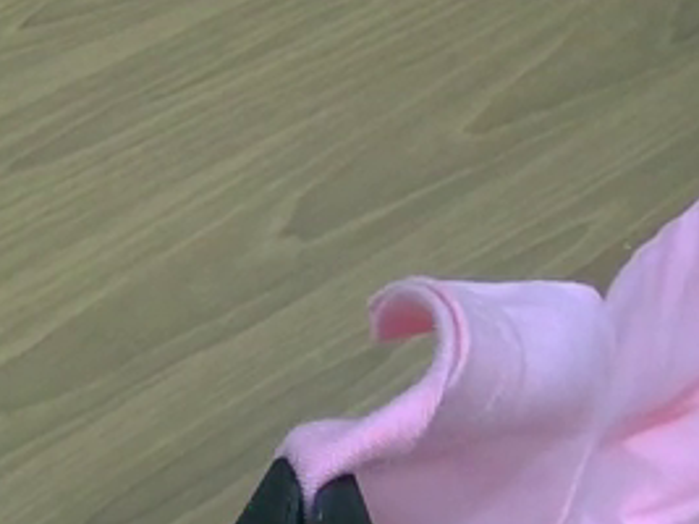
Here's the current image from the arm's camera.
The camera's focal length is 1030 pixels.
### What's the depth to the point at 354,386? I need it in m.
About 0.419 m from the camera.

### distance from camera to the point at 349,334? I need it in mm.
It's roughly 432 mm from the lens.

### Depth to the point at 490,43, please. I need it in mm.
About 534 mm from the camera.

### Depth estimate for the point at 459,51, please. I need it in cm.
52.9 cm from the camera.

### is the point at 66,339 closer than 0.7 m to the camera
Yes.

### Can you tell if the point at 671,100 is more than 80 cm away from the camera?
No.

